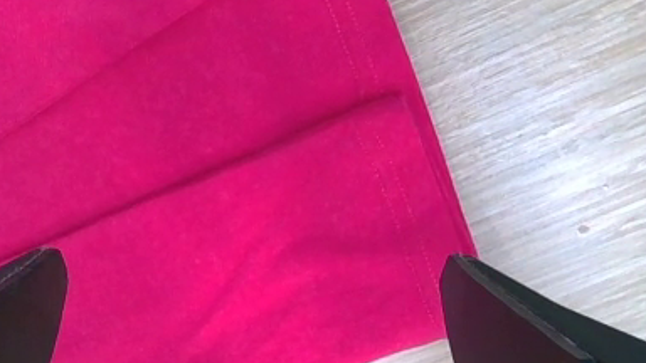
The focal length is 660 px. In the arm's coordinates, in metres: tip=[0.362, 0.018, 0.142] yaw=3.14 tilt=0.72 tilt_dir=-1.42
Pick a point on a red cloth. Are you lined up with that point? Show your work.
Red cloth: pixel (110, 46)
Spot straight below the gripper: (294, 184)
Error right in the image: about -0.075 m
Error up in the image: about 0.056 m
Image right, in the arm's axes = (cos(yaw), sin(yaw)) = (cos(3.14), sin(3.14)) = (-1.000, 0.002)
Image up, in the arm's axes = (-sin(yaw), cos(yaw)) = (-0.002, -1.000)
Move = error right * image right + error up * image up = -0.075 * (-1.000, 0.002) + 0.056 * (-0.002, -1.000) = (0.075, -0.056) m
Goal = tip + move = (0.362, 0.018) + (0.075, -0.056) = (0.437, -0.038) m
Length of the move = sqrt(0.075^2 + (-0.056)^2) = 0.094 m
Lined up (within 0.02 m)? 0.094 >= 0.02, so no
